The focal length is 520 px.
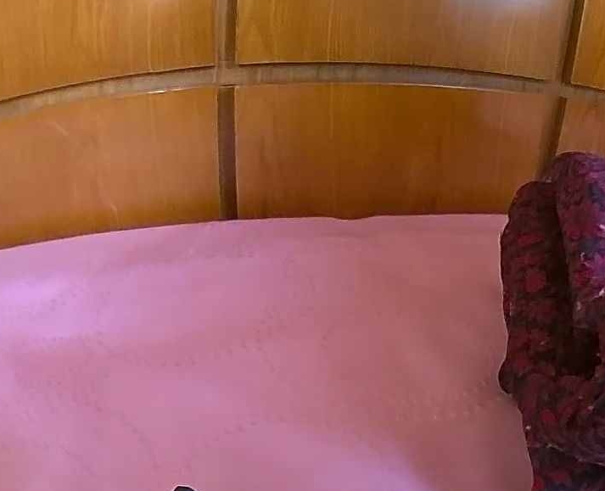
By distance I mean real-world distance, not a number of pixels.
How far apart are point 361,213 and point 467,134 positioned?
15.8 cm

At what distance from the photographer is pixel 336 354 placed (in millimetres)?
321

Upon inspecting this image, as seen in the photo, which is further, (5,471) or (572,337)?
(5,471)

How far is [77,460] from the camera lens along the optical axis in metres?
0.249

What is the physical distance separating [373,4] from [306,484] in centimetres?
48.4

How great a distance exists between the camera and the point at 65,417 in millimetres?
279

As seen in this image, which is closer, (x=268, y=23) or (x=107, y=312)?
(x=107, y=312)

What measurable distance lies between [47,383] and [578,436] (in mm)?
308

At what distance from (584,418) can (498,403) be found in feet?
0.464

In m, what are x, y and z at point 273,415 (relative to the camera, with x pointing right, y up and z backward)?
(-0.017, -0.090, -0.273)

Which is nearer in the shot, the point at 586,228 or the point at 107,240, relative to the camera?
the point at 586,228

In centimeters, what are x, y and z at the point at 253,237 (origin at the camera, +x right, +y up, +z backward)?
(-4.6, 0.8, -49.2)

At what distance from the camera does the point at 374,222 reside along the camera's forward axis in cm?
52.8

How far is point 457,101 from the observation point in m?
0.578

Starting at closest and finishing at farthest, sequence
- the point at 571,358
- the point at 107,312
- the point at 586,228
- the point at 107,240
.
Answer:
the point at 571,358 → the point at 586,228 → the point at 107,312 → the point at 107,240

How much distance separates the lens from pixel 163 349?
0.335 meters

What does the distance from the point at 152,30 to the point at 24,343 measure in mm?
340

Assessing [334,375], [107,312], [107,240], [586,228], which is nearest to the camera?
[586,228]

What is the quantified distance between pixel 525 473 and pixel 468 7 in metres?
0.501

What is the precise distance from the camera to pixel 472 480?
22.3 centimetres

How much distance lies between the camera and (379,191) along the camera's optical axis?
61.6cm

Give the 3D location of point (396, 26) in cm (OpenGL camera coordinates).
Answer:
(9.0, 24.4, -54.0)

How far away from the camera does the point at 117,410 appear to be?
283 mm
